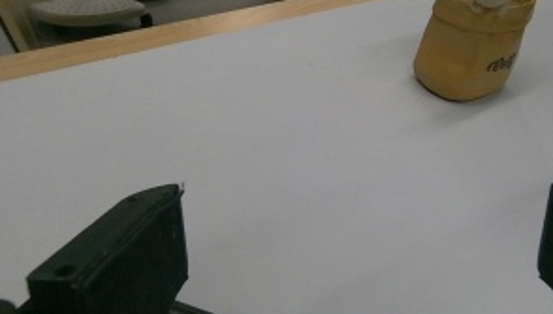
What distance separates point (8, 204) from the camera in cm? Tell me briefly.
In camera coordinates, point (8, 204) has a depth of 25.9 centimeters.
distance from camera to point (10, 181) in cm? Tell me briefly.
The range from the camera to point (10, 181) is 27.4 centimeters.
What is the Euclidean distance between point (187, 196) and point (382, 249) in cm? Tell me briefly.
The 3D distance between point (187, 196) and point (382, 249) comes to 12.2 centimeters.
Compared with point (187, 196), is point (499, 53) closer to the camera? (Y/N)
N
